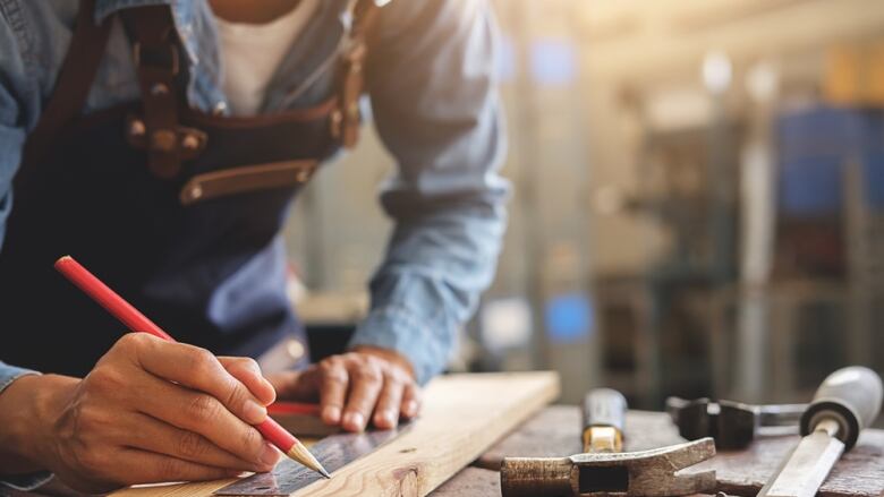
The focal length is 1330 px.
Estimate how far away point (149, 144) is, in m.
1.27
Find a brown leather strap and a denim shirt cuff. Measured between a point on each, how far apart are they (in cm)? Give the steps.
Brown leather strap: at (158, 83), depth ≈ 124.2 cm
Denim shirt cuff: at (404, 339), depth ≈ 134.3 cm
Gap in the image plane ≈ 33.3 cm
Depth gap = 134.3 − 124.2 = 10.1 cm
Total distance = √(gap in the image plane² + depth gap²) = √(33.3² + 10.1²) = 34.8 cm
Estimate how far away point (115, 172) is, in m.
1.29
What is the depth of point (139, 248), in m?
1.33
